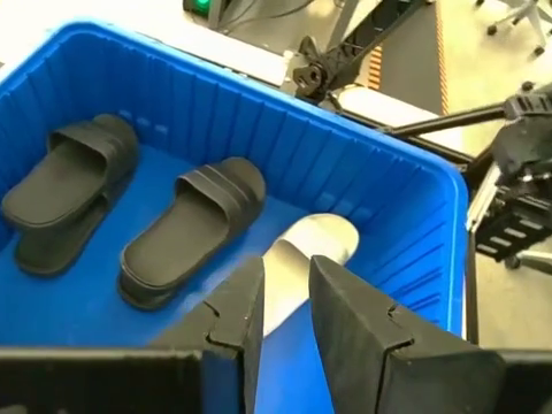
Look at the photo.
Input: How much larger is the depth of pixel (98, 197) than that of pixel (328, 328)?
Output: about 0.438 m
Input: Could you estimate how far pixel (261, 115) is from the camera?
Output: about 0.505 m
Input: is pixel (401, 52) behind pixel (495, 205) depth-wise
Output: yes
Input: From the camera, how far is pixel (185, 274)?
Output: about 0.470 m
